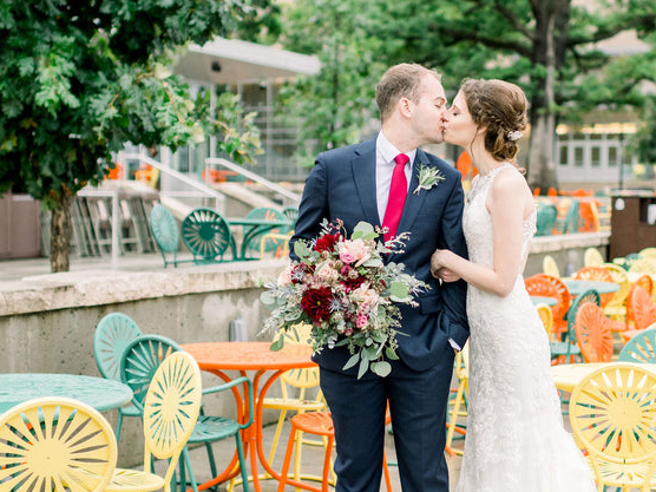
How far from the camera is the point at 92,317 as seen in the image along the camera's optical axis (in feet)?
21.1

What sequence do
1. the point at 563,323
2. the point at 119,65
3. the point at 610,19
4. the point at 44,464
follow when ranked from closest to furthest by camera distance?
the point at 44,464, the point at 119,65, the point at 563,323, the point at 610,19

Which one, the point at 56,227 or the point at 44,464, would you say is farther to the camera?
the point at 56,227

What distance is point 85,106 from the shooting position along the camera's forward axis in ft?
23.9

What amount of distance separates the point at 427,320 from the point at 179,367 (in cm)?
110

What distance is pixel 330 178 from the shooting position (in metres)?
3.94

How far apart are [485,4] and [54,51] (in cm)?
2320

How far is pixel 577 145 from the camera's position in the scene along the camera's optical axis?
54.4 metres

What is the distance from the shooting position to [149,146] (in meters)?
7.85

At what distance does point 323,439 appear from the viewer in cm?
731

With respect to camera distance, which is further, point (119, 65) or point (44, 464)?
point (119, 65)

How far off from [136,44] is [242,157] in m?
1.16

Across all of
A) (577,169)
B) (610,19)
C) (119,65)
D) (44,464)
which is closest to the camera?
(44,464)

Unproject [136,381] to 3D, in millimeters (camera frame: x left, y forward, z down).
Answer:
(930, 5253, 662)

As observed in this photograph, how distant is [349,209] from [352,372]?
23.5 inches

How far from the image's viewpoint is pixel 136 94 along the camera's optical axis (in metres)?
7.33

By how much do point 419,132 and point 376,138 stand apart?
17 cm

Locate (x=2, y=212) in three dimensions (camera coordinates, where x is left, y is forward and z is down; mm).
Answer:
(4442, 14984, -448)

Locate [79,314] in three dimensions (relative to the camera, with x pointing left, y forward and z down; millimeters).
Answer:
(1446, 6337, 402)

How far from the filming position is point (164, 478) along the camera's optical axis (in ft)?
14.7

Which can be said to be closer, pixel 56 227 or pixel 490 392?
pixel 490 392

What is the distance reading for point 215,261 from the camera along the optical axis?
493 inches

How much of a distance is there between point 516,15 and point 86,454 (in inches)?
1092
